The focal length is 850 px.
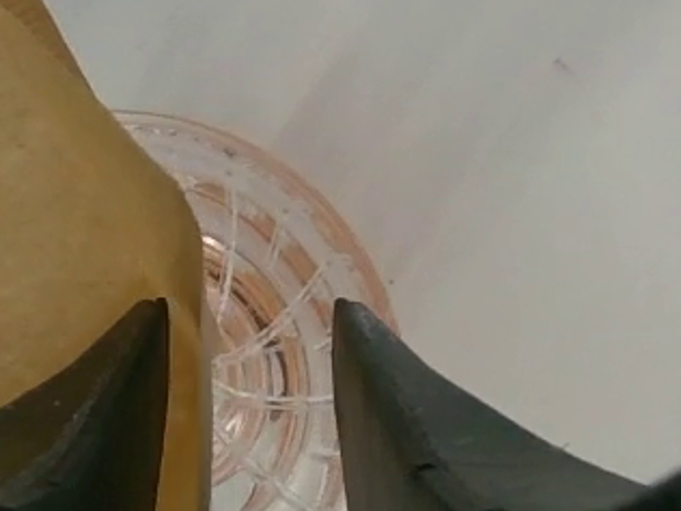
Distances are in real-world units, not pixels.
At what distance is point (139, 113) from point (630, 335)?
22.2 centimetres

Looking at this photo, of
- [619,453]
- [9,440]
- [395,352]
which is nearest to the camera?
[9,440]

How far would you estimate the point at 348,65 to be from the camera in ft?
1.169

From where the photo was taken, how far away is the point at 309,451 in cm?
34.7

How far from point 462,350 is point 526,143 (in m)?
0.089

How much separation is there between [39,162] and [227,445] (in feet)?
0.756

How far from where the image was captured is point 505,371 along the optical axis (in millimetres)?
348

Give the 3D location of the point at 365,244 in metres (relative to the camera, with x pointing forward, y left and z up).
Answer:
(0.352, -0.009, 0.005)

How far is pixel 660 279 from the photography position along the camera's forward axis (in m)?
0.349

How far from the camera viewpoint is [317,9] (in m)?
0.358

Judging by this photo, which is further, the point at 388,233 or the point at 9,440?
the point at 388,233

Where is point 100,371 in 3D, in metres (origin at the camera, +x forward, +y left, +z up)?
(0.104, 0.030, -0.015)

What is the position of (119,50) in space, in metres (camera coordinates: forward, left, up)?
(0.358, 0.097, 0.090)

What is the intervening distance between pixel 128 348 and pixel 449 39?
274 mm

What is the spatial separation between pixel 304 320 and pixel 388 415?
25.7 centimetres

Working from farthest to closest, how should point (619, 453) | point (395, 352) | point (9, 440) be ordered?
point (619, 453) → point (395, 352) → point (9, 440)

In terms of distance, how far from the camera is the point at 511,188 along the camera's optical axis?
352mm

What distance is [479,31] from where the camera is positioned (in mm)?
356

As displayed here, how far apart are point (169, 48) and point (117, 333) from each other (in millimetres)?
261

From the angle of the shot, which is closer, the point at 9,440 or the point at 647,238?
the point at 9,440

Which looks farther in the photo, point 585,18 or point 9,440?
point 585,18

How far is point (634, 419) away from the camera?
1.135 ft

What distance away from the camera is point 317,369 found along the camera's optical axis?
1.146 ft
